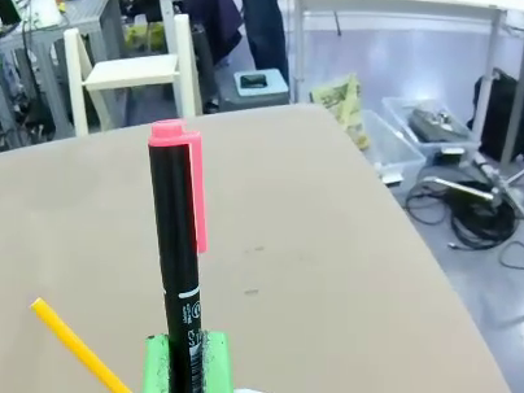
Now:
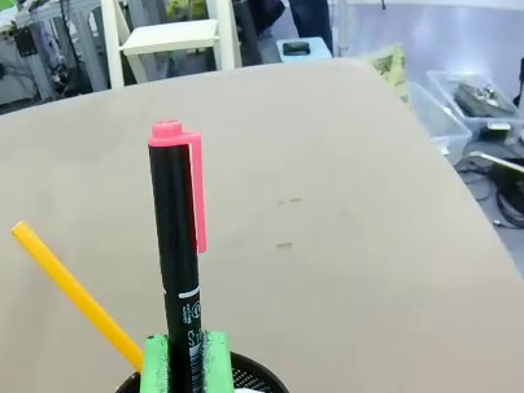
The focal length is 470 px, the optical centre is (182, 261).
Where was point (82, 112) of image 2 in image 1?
[55, 157]
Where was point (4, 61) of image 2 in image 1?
out of view
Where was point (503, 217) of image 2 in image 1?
[458, 239]
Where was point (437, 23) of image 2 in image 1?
[392, 47]
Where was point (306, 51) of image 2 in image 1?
[263, 83]
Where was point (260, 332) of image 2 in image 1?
[234, 371]
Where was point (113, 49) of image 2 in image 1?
[75, 84]
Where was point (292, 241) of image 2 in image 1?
[259, 287]
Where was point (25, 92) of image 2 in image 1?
out of view
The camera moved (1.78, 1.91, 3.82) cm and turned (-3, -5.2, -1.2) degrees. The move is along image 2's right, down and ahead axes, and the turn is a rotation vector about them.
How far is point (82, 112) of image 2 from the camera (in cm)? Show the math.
Match in image 1: (55, 157)
Lens distortion: too large to triangulate
Depth by eye: about 61.5 cm
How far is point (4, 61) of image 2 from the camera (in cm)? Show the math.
Match in image 1: out of view, so can't triangulate
Depth by eye: about 270.2 cm
